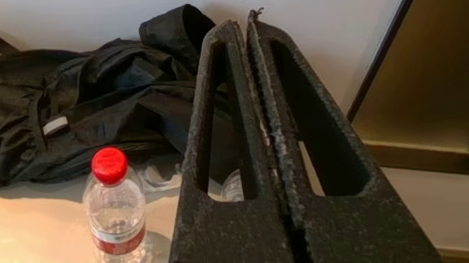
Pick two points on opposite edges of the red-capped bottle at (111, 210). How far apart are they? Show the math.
Actual size ≈ 5.6 cm
Edge pixels: (88, 216), (145, 202)
Apparent size = sqrt((145 - 88)^2 + (216 - 202)^2) = 59 px
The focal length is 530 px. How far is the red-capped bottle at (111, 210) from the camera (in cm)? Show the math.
Depth = focal length * actual size / apparent size = 530 * 5.6 / 59 = 50.3 cm
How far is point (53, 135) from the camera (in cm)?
63.1
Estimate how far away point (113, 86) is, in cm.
70.7
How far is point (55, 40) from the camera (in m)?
0.807
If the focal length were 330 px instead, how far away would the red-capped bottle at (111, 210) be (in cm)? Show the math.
Depth = focal length * actual size / apparent size = 330 * 5.6 / 59 = 31.3 cm
